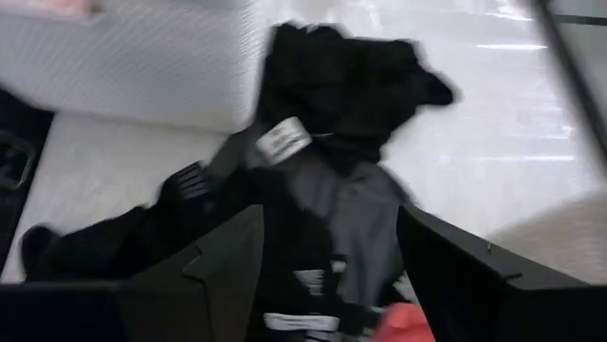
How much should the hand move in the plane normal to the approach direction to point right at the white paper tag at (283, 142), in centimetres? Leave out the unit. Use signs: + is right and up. (-3.2, -3.8)
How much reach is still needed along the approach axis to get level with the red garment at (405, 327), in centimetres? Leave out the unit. 11.5
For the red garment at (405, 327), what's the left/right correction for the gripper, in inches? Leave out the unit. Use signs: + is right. 3.3
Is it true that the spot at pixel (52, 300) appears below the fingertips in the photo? Yep
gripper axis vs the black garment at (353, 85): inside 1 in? Nope
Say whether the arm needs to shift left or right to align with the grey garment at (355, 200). right
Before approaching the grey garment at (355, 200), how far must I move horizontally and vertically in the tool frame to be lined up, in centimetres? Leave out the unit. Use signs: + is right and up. (5.1, -10.1)
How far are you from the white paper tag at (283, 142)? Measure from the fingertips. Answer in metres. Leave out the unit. 0.253
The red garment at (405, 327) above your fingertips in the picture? Nope
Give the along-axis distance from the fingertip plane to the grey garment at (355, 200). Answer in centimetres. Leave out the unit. 22.5
